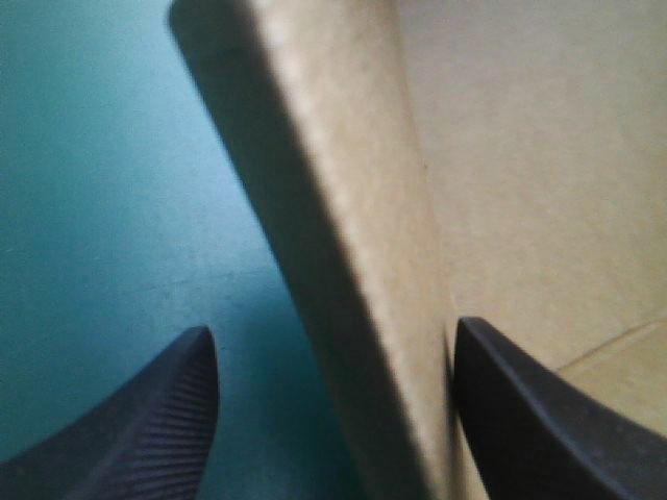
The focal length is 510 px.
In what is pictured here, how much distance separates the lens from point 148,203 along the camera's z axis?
33.4cm

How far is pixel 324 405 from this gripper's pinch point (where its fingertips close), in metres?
0.200

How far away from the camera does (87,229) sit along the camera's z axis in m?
0.319

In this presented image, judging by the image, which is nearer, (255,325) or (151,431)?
(151,431)

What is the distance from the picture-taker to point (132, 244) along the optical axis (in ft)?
1.054

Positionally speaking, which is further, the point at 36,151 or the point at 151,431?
the point at 36,151

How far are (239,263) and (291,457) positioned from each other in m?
0.119

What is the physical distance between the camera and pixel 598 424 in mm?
74

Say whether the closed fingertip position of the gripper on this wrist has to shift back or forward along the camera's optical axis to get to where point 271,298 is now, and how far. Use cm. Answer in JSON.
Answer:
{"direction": "forward", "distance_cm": 20.2}

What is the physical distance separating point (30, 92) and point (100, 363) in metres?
0.187

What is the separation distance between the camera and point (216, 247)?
12.99 inches

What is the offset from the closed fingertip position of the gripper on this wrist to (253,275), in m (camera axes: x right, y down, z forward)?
(-0.050, 0.001, 0.207)

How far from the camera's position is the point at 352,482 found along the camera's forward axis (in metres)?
0.294

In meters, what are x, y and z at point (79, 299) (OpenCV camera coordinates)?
(-0.145, 0.044, 0.302)

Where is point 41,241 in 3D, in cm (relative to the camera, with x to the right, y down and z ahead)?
(-17.2, 1.0, 31.0)

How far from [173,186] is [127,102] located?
0.234 ft

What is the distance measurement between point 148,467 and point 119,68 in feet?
1.122

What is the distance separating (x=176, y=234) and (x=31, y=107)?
12.9 centimetres

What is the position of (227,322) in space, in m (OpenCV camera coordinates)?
(-0.062, 0.060, 0.313)

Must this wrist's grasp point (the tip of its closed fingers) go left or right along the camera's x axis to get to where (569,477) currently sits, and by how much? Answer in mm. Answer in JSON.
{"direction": "right", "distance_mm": 29}

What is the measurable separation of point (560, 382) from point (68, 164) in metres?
0.329

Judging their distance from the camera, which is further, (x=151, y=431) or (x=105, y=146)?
(x=105, y=146)

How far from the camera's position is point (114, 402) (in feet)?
0.279

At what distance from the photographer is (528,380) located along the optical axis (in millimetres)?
87

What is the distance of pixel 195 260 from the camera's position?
32.4 cm
